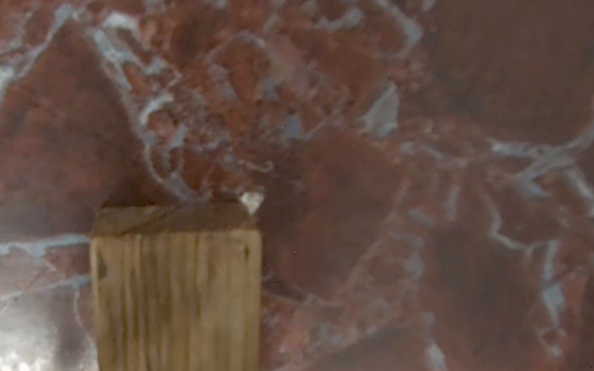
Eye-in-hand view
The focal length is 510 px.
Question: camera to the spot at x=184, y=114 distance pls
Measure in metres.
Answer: 0.093 metres.

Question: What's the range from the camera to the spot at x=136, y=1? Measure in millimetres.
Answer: 85 millimetres.

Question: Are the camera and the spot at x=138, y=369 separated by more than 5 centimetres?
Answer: Yes.

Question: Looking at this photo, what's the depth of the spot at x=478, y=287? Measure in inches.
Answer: 4.7 inches.

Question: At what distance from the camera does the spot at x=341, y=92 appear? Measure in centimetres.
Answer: 10.0 centimetres.

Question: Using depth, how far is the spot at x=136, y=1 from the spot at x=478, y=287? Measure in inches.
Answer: 3.4 inches.

